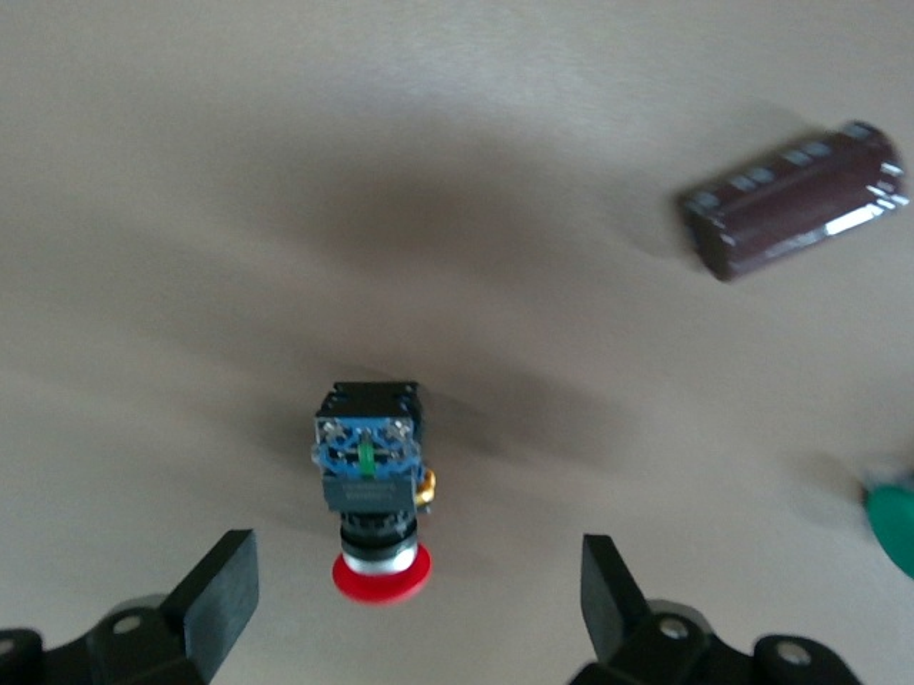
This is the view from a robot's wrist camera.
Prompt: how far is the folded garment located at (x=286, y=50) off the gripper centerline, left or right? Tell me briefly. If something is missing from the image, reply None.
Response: None

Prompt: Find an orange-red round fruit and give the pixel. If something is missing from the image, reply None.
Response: None

